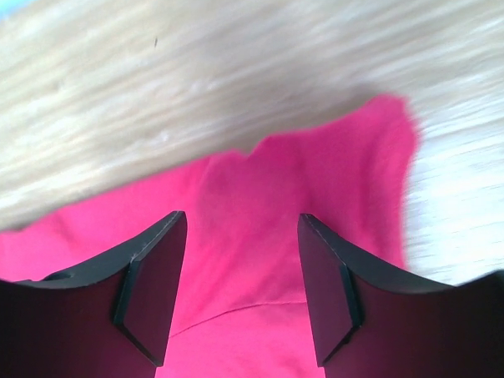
Question: How far are the pincers' tips from the pink cloth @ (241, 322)?
[A] 8 cm
[B] 12 cm
Answer: A

